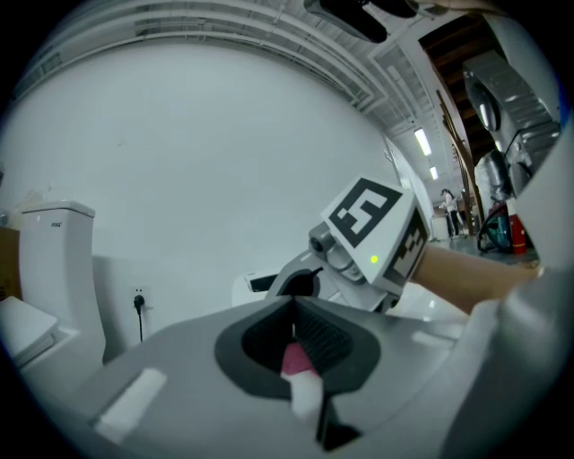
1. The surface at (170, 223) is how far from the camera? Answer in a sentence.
The depth is 15.6 inches.
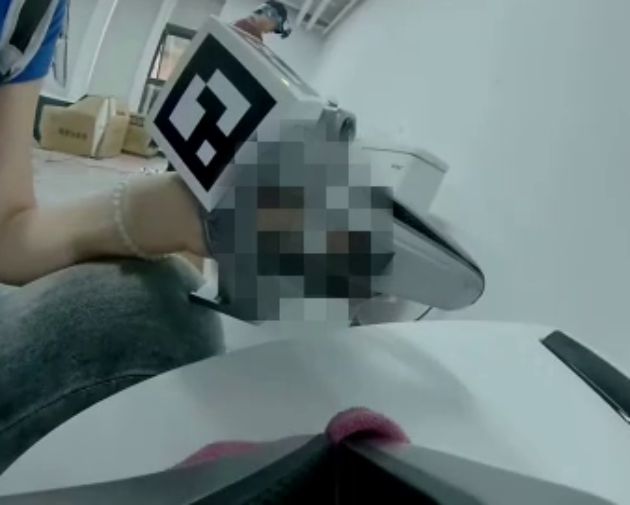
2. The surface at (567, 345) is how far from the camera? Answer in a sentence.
The depth is 9.5 inches.
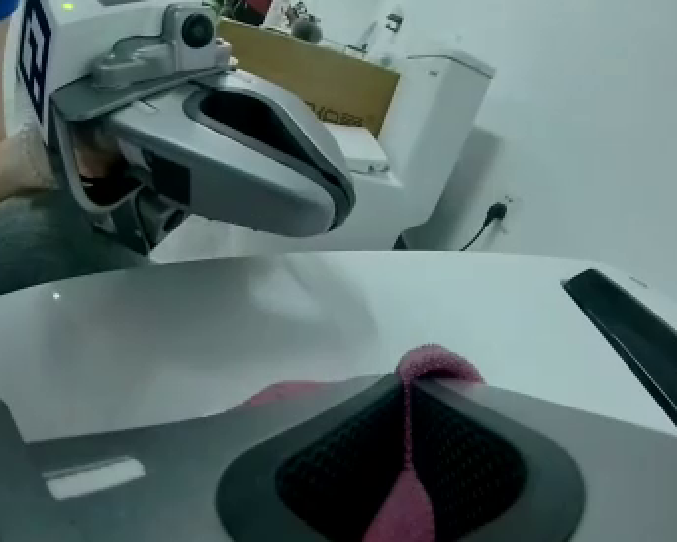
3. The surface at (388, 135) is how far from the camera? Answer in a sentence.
The depth is 31.8 inches.
